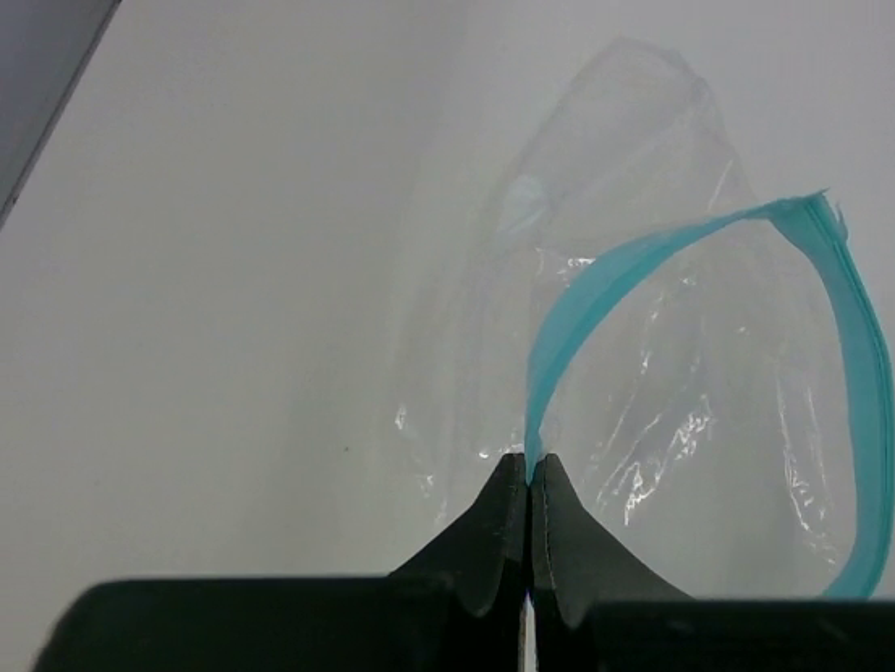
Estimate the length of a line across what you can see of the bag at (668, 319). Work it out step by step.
Real size ≈ 23.0 cm
Endpoints: (468, 261), (891, 384)
Apparent size = √((891 − 468)² + (384 − 261)²) = 441 px
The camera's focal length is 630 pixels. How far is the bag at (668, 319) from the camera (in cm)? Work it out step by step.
Depth = focal length × real size ÷ apparent size = 630 × 23.0 ÷ 441 = 32.9 cm
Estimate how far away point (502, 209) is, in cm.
36.9
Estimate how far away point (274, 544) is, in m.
0.32
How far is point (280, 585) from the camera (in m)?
0.04
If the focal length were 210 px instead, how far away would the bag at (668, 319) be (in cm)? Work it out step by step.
Depth = focal length × real size ÷ apparent size = 210 × 23.0 ÷ 441 = 11.0 cm
